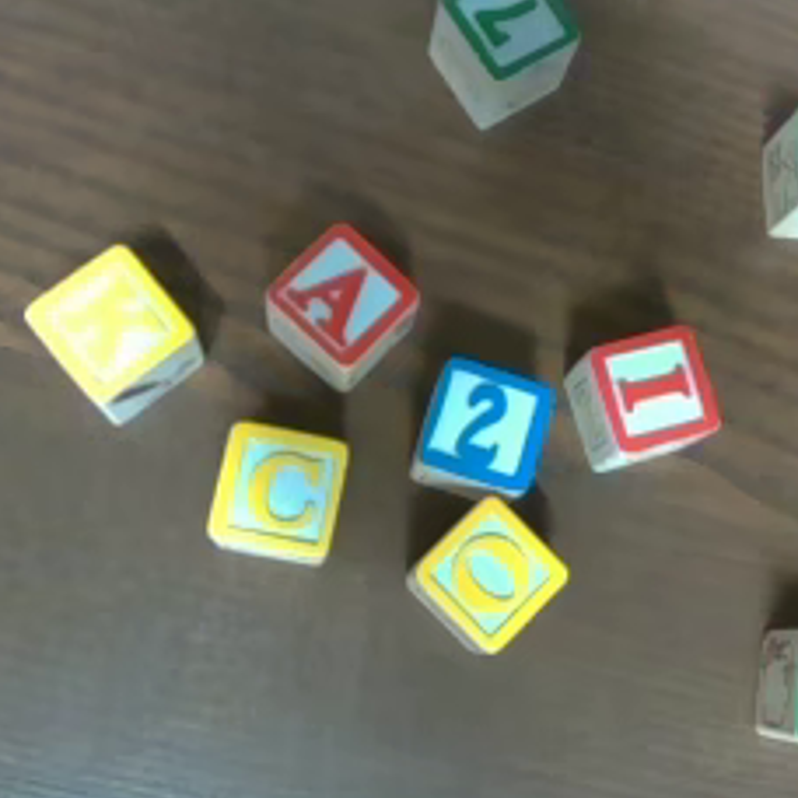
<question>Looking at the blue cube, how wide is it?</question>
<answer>Around 3.2 centimetres</answer>
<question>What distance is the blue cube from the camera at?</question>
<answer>Around 29.4 centimetres</answer>
